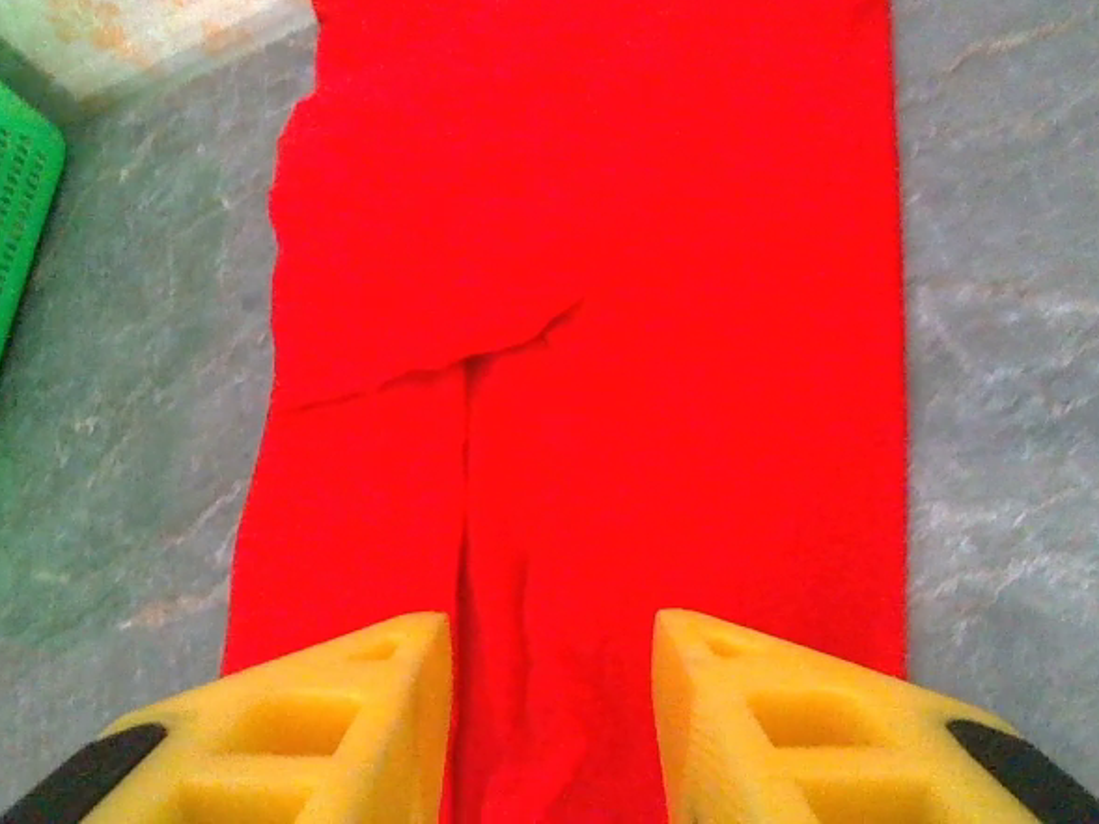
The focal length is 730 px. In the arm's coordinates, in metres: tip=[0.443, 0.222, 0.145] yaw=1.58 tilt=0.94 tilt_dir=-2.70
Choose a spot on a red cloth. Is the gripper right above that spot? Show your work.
Red cloth: at (588, 288)
Going straight down, the gripper lands at: (777, 650)
Gap right in the picture ≈ -0.049 m
Gap up in the picture ≈ 0.115 m
Picture right, in the arm's axes = (cos(yaw), sin(yaw)) = (cos(1.58), sin(1.58)) = (-0.009, 1.000)
Picture up, in the arm's axes = (-sin(yaw), cos(yaw)) = (-1.000, -0.009)
Move = gap right · picture right + gap up · picture up = -0.049 · (-0.009, 1.000) + 0.115 · (-1.000, -0.009) = (-0.115, -0.050) m
Goal = tip + move = (0.443, 0.222) + (-0.115, -0.050) = (0.328, 0.172) m
Distance to move = √((-0.115)² + (-0.050)²) = 0.125 m
Lined up (within 0.02 m)? 0.125 ≥ 0.02, so no
